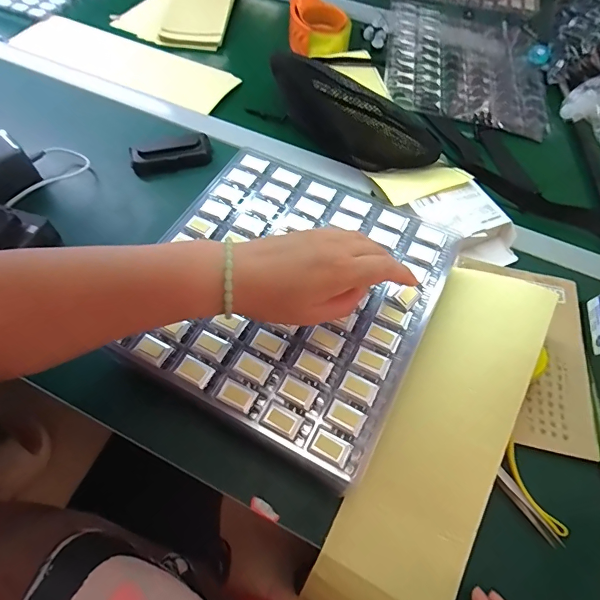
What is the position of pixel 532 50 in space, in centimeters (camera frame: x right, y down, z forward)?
(40.6, -43.6, 70.9)

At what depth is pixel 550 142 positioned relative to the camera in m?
0.607

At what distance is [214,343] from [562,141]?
0.598 meters

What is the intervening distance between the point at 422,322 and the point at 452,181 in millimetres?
227

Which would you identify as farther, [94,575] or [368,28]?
[368,28]

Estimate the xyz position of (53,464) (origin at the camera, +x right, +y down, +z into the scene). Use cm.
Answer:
(-60.9, 40.5, 100.1)

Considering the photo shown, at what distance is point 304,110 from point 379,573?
0.559 metres

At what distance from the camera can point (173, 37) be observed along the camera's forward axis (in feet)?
2.369

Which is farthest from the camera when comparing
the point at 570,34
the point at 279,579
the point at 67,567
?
the point at 279,579

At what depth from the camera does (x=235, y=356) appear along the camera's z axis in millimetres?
348

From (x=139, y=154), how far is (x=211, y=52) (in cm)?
30.4

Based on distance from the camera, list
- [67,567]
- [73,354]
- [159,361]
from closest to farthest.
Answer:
[67,567] < [73,354] < [159,361]

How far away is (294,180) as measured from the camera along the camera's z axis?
1.491ft

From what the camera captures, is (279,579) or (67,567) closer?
(67,567)

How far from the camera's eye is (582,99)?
62.0cm

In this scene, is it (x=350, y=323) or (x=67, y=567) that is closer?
(x=67, y=567)

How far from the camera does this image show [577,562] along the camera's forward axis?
0.339m

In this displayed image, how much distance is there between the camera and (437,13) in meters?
0.715

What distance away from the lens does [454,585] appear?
1.080 feet

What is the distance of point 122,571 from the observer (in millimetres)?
276

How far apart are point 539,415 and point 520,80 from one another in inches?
21.94

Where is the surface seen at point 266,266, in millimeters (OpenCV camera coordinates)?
(-24, -24, 293)

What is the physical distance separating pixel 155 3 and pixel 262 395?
32.24 inches
